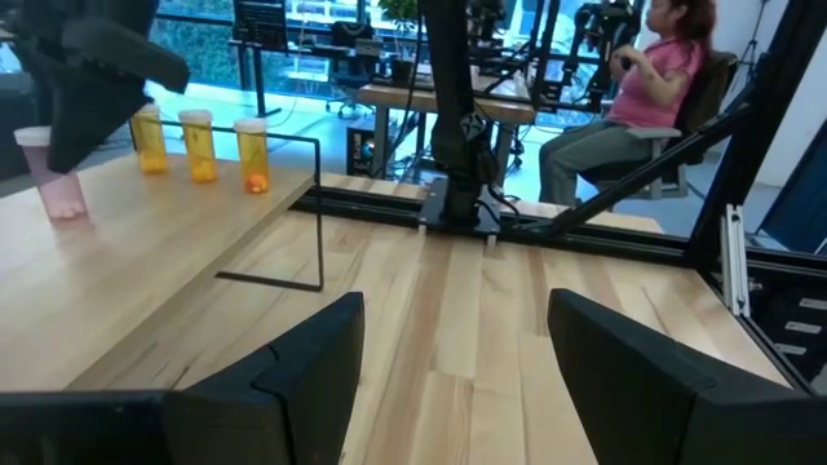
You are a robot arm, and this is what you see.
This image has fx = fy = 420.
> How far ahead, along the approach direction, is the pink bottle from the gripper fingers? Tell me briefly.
About 18.6 centimeters.
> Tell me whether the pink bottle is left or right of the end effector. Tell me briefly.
My answer: left.
